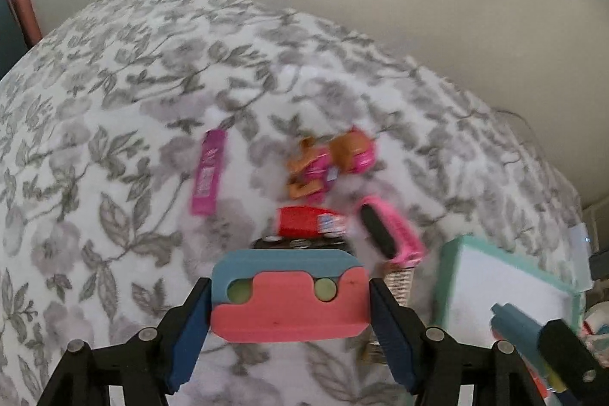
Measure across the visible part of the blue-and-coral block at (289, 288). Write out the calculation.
True span ≈ 4.1 cm
Opposite edges: (289, 249), (289, 342)
Span in pixels = 342 − 249 = 93 px
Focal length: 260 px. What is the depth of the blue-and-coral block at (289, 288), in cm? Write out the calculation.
Depth = focal length × true span / span in pixels = 260 × 4.1 / 93 = 11.5 cm
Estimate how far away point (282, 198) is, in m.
0.22
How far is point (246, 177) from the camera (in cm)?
22.1
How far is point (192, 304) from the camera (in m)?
0.09
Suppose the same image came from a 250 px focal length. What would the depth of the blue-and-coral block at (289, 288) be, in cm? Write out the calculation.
Depth = focal length × true span / span in pixels = 250 × 4.1 / 93 = 11.0 cm
